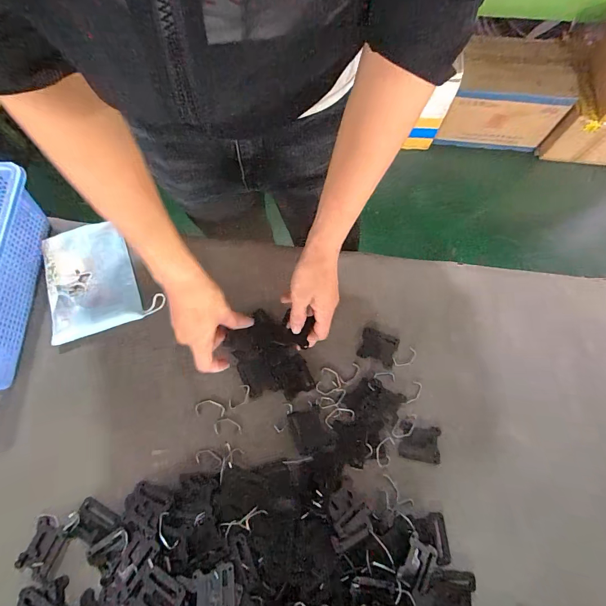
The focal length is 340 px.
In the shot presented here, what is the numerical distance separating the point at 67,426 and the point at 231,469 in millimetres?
223

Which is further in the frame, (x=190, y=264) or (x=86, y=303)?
(x=86, y=303)

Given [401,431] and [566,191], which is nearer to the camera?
[401,431]

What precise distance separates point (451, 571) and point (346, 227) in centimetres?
41.0

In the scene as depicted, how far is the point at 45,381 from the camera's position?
0.453 m

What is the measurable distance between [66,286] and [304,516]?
425mm

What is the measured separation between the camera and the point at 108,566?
14.69 inches

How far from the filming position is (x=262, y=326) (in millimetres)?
465

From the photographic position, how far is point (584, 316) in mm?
492

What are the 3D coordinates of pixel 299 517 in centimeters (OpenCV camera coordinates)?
(-0.4, 24.5, 38.5)

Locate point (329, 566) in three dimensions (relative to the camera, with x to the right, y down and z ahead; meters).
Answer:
(0.029, 0.285, 0.365)

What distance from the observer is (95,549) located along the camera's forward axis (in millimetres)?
384

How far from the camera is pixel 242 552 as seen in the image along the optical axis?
14.56 inches

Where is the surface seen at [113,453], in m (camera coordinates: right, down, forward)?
(-0.238, 0.188, 0.423)

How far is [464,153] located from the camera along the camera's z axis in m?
1.307

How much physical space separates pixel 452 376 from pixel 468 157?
1161mm

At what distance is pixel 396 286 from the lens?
0.495 m

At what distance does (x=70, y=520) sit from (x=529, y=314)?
2.172ft

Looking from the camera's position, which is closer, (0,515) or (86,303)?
(86,303)

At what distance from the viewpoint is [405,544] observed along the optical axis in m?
0.381

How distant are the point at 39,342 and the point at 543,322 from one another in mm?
722

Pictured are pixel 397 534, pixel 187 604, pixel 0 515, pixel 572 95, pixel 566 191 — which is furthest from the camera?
pixel 566 191

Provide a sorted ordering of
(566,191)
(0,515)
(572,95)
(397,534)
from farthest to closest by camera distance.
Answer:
(566,191), (572,95), (0,515), (397,534)
